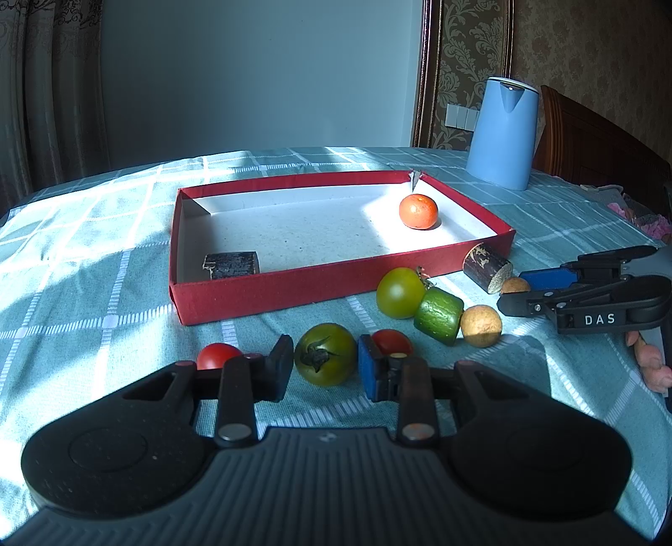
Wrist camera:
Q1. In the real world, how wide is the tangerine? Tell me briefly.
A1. Somewhere near 44mm.

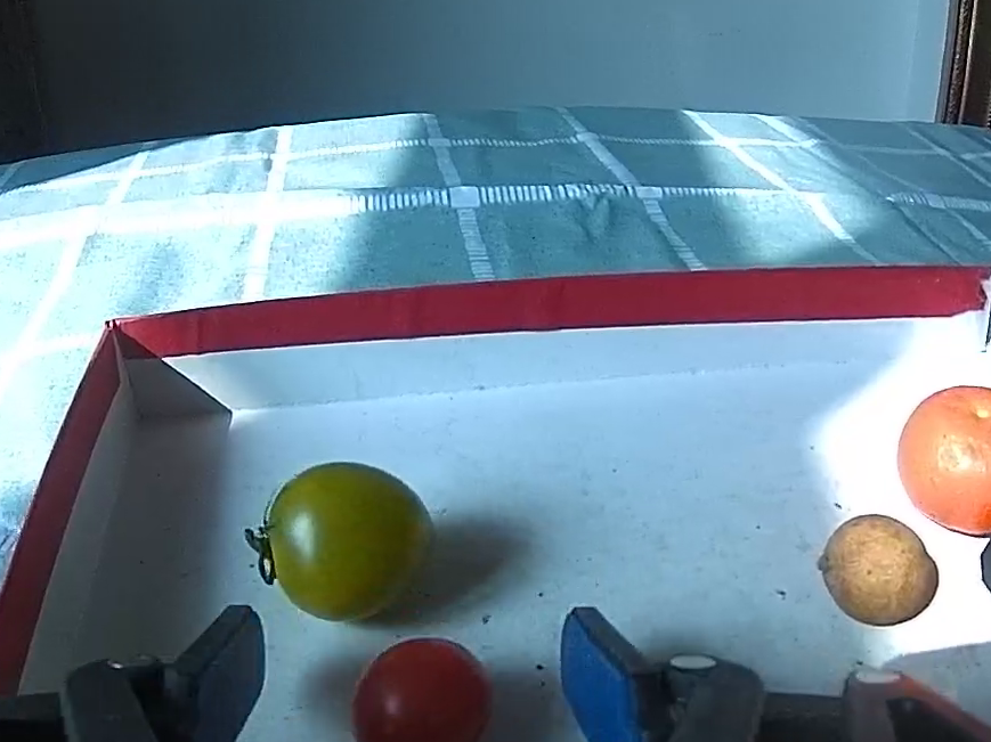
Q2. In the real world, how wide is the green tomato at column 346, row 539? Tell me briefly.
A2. Somewhere near 34mm.

